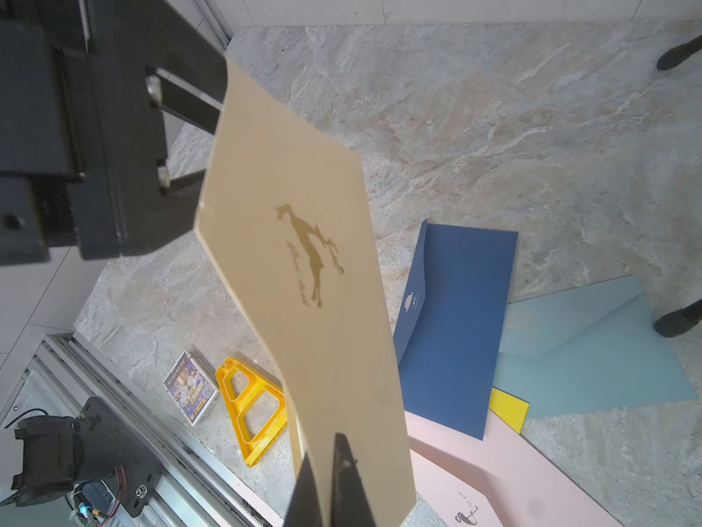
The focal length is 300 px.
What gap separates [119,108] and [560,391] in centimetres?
40.0

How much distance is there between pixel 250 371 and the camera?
0.397m

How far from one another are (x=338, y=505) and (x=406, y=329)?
318 millimetres

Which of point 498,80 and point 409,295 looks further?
point 498,80

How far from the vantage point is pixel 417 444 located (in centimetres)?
32.6

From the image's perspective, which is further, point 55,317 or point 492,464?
point 55,317

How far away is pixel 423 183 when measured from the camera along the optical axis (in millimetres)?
436

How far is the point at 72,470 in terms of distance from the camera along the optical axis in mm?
333

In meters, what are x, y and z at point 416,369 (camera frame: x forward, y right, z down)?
(0.351, 0.075, 0.118)

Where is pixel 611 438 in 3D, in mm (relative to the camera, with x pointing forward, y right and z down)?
(292, 243, 154)

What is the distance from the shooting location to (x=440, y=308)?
0.368 m

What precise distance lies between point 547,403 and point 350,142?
0.421m

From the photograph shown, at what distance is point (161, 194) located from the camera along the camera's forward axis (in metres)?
0.111

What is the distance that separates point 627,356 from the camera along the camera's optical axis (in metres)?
0.310

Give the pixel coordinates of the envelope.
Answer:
(304,283)

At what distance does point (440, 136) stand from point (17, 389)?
0.892m

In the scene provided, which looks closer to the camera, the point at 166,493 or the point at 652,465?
the point at 652,465

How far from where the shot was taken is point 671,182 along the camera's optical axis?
1.165 feet
